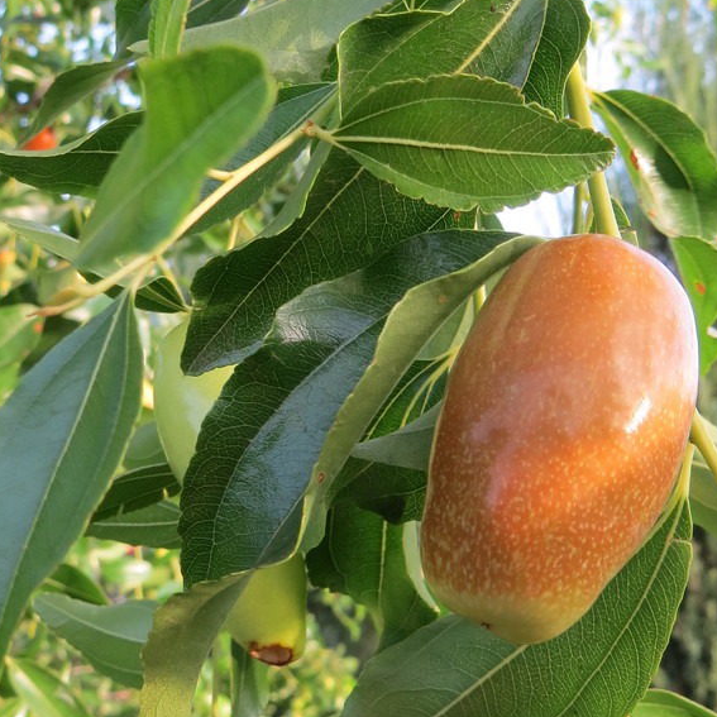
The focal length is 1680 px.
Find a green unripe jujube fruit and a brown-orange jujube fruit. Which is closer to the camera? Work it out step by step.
Green unripe jujube fruit: at (272, 583), depth: about 21.4 cm
Brown-orange jujube fruit: at (558, 435), depth: about 17.9 cm
Depths: 17.9 < 21.4
Closer: brown-orange jujube fruit
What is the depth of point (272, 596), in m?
0.215
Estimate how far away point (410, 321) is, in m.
0.173
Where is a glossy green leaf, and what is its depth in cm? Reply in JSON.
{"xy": [36, 484], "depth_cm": 15.6}
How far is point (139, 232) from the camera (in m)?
0.142
